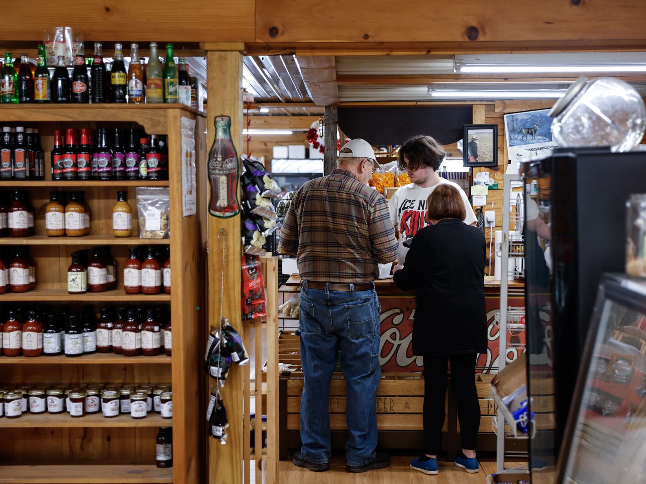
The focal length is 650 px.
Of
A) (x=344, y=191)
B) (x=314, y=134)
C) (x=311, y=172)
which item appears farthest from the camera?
(x=311, y=172)

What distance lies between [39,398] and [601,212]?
8.96 feet

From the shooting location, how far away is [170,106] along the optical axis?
9.50 ft

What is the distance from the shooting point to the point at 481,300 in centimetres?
363

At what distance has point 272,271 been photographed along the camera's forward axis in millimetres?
3353

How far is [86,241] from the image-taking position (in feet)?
9.70

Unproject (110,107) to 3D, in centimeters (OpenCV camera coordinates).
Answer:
(-96, -61, 293)

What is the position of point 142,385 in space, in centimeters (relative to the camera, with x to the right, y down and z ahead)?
(-92, 73, 331)

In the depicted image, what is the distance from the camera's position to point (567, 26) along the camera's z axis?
2.90 m

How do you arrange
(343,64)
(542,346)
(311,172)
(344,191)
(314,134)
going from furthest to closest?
(311,172) > (314,134) > (343,64) > (344,191) > (542,346)

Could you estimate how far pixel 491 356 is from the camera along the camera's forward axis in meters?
4.14

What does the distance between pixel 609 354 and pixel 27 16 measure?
284 centimetres

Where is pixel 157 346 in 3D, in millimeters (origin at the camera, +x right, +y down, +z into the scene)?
(-788, 497, 3092)

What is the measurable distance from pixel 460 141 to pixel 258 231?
5.03 meters

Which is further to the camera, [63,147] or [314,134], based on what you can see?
[314,134]

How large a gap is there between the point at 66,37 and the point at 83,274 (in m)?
1.08

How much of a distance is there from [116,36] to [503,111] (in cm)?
536

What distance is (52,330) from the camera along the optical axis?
3.10 metres

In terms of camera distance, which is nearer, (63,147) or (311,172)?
(63,147)

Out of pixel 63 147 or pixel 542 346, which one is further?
pixel 63 147

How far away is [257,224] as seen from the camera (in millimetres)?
3200

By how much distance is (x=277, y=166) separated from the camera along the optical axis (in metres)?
13.4

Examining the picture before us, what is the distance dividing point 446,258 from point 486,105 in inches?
171
